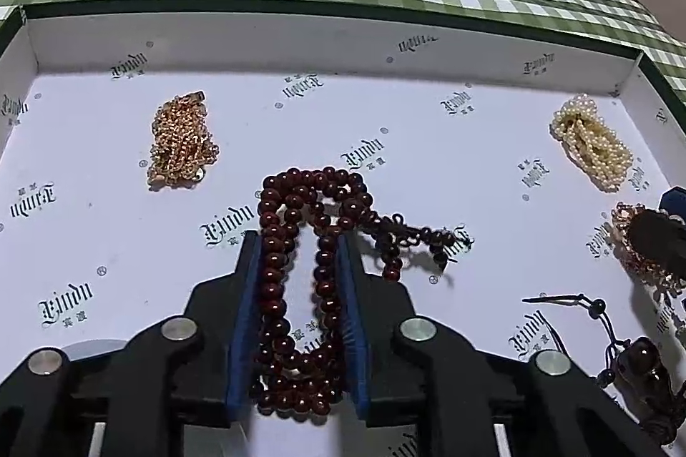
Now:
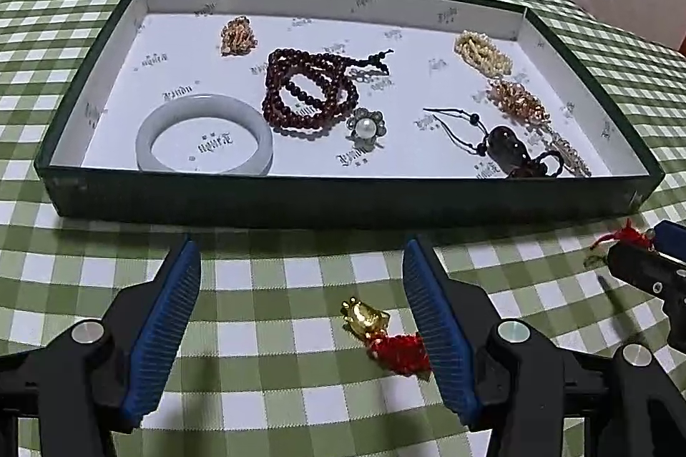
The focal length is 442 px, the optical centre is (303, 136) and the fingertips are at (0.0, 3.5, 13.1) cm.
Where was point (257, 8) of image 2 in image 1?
[225, 58]
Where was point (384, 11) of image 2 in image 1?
[441, 58]
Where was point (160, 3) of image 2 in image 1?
[54, 57]
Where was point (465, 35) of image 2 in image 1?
[571, 111]
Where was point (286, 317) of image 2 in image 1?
out of view
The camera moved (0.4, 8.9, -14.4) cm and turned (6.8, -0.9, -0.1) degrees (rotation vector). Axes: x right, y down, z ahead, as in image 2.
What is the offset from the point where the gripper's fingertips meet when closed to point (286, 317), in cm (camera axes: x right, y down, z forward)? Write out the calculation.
In image 1: out of view, so can't triangulate
Depth: about 16.0 cm
Right of the camera: about -0.6 cm
Down from the camera: about 7.0 cm
Offset = (right, down, depth) - fingertips = (-0.6, 7.0, 16.0) - (0.0, 3.5, 13.1) = (-0.6, 3.5, 2.9) cm
Between the fingers? no
